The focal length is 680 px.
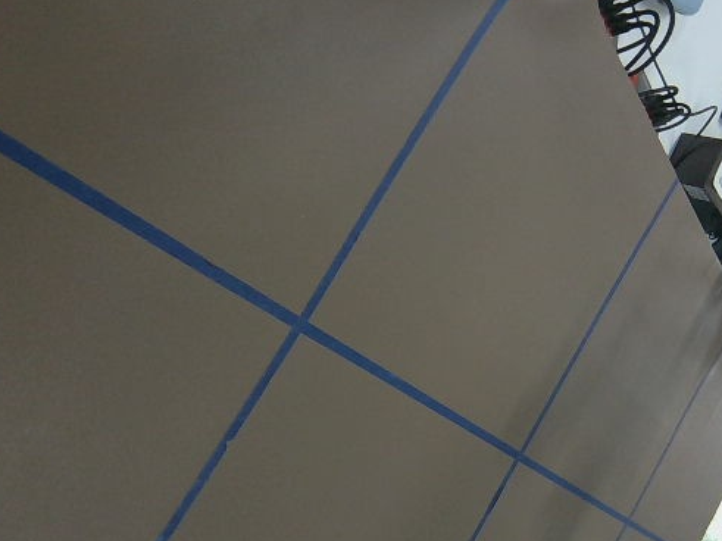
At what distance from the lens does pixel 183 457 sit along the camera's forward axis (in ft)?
1.652

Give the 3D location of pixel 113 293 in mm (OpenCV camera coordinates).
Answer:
(-153, 14, 435)

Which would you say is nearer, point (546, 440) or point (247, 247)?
point (247, 247)

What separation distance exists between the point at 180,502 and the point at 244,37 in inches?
13.11

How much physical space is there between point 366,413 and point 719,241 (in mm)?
813

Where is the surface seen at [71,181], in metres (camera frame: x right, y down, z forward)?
(-0.165, -0.051, 0.400)

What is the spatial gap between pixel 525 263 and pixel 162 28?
0.423m

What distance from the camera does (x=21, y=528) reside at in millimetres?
444

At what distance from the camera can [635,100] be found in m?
0.724

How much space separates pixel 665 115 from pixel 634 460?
508 mm

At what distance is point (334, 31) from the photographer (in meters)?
0.474

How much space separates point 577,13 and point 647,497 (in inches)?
31.60

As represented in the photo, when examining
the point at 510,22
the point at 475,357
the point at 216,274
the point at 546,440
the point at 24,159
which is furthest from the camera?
the point at 546,440

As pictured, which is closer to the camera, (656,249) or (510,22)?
(510,22)

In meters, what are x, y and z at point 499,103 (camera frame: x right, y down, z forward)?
(0.122, -0.147, 0.596)

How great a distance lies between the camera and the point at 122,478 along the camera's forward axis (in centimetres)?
47.8

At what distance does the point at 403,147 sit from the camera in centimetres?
54.3

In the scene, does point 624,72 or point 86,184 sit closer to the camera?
point 86,184

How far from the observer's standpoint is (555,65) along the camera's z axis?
2.052ft

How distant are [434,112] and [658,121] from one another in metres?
0.449

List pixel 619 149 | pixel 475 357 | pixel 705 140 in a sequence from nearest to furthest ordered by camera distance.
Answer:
pixel 475 357 < pixel 619 149 < pixel 705 140

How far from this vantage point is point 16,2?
357mm

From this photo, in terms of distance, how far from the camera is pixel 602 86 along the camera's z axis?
26.78 inches
